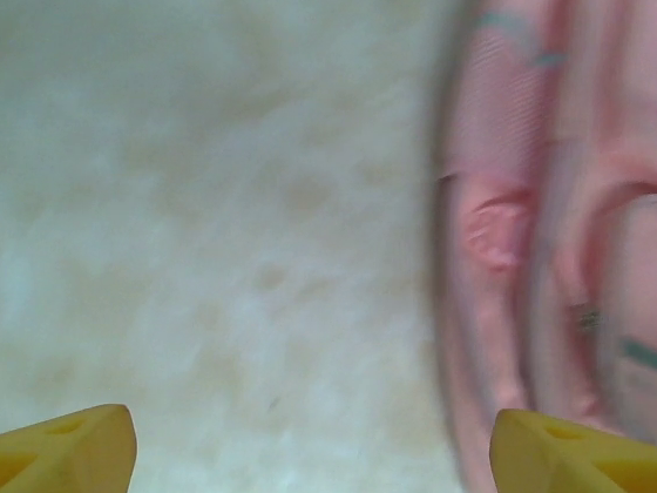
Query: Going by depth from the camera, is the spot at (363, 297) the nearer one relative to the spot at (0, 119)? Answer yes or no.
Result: No
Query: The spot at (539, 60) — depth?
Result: 27.0 centimetres
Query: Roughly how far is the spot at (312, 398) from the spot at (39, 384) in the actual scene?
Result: 13.7 centimetres
